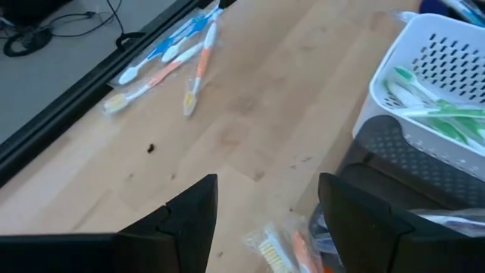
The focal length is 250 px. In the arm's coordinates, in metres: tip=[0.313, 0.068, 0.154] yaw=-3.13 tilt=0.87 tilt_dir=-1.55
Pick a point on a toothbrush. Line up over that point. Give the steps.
Toothbrush: pixel (118, 101)
Going straight down, the gripper lands at: (257, 236)
Offset right in the image: about -0.186 m
Offset up in the image: about 0.176 m
Image right, in the arm's axes = (cos(yaw), sin(yaw)) = (cos(-3.13), sin(-3.13)) = (-1.000, -0.012)
Image up, in the arm's axes = (-sin(yaw), cos(yaw)) = (0.012, -1.000)
Move = offset right * image right + offset up * image up = -0.186 * (-1.000, -0.012) + 0.176 * (0.012, -1.000) = (0.188, -0.174) m
New position = tip + move = (0.313, 0.068) + (0.188, -0.174) = (0.501, -0.106) m
Distance to move = sqrt(0.188^2 + (-0.174)^2) = 0.256 m
Already lined up (within 0.02 m)? 0.256 >= 0.02, so no
